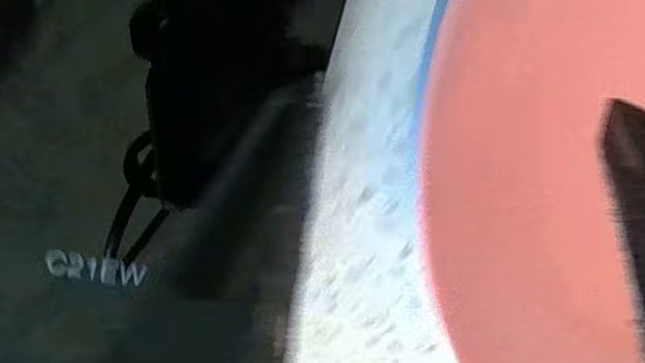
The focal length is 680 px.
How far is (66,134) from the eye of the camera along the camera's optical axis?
0.529ft

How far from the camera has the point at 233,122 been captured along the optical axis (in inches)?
6.45

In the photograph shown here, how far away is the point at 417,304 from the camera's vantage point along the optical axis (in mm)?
192

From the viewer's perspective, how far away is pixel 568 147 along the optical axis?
0.169 m

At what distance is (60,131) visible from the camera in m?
0.161

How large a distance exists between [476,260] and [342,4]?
0.071 meters

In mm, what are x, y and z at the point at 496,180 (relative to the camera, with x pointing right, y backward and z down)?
(44, -165, 0)

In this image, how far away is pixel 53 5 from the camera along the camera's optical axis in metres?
0.153

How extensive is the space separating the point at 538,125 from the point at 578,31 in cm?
2.6

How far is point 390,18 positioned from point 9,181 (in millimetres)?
98

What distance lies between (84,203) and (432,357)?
10.4cm

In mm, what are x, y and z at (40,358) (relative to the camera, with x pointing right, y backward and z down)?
(-68, -176, 43)

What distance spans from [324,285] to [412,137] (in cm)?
4.7

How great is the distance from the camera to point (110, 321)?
0.175 metres

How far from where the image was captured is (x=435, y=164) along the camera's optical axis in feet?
0.515

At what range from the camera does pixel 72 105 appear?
0.160m

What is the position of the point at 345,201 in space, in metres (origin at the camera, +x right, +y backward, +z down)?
(0.007, -0.181, 0.005)

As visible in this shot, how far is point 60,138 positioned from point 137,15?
0.110 feet
